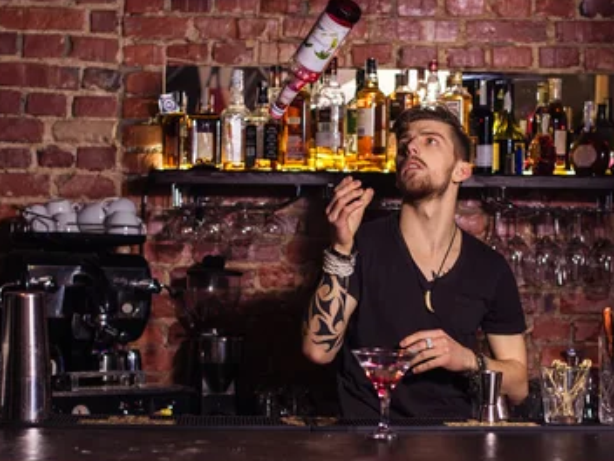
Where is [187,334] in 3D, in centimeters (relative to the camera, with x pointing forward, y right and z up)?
(439, -41, -35)

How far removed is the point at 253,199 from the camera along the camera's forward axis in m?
4.35

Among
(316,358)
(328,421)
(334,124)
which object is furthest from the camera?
(334,124)

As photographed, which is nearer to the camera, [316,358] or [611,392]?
[611,392]

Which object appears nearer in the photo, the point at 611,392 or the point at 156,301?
the point at 611,392

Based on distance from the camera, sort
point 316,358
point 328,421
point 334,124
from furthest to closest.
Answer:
1. point 334,124
2. point 316,358
3. point 328,421

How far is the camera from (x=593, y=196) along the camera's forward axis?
440 cm

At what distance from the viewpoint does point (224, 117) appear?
4.15 m

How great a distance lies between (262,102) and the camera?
14.0 feet

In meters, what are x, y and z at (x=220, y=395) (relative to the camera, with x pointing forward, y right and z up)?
(4.03, -0.27, -0.51)

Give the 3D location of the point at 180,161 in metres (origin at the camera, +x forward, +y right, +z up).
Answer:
(4.22, -0.41, 0.22)

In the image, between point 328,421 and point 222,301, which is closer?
point 328,421

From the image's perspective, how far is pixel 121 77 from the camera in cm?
439

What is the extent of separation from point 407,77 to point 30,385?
2034mm

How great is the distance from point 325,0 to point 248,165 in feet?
2.18

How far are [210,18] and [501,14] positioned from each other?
1.00m

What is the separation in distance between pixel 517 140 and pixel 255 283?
999 millimetres

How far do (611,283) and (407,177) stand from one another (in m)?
1.12

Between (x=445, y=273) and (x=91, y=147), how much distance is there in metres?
1.41

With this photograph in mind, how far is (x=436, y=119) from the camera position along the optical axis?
3655 mm

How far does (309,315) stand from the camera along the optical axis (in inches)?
134

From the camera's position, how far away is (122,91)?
14.4ft

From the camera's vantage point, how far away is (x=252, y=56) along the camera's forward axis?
4377mm
